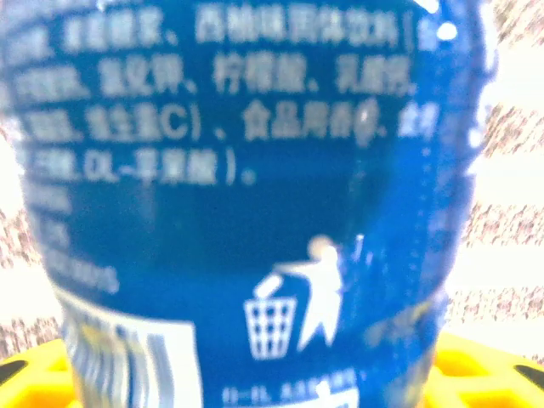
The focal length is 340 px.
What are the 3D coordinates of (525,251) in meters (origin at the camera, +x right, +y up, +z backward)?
(0.396, -0.068, -0.505)

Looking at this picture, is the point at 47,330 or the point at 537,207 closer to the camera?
the point at 47,330

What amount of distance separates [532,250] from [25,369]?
2.085 ft

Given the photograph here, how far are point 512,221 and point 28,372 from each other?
23.04 inches

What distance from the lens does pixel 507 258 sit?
50.3 centimetres

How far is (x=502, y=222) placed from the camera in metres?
0.48

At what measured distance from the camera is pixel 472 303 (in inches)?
20.29

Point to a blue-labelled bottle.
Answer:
[255,212]

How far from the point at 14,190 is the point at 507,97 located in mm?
598

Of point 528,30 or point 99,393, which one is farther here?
point 528,30

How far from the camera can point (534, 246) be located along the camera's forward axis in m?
0.51

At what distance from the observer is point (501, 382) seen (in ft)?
0.19

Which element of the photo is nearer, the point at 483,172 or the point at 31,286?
the point at 31,286

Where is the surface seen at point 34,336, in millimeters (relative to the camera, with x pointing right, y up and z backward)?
(-280, -156, -399)

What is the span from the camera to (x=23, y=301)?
38.5cm

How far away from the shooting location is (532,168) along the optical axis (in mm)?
465

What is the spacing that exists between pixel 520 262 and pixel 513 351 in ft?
0.56

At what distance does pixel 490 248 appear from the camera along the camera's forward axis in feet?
1.61
